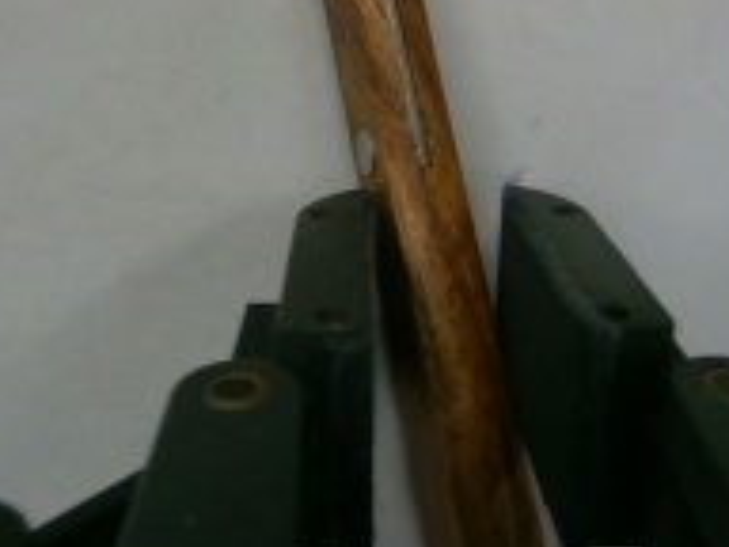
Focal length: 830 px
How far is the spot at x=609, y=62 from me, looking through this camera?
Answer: roughly 0.115 meters
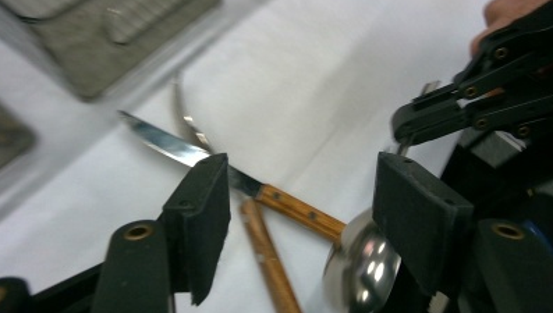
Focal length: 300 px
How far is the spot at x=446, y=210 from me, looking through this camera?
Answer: roughly 0.068 meters
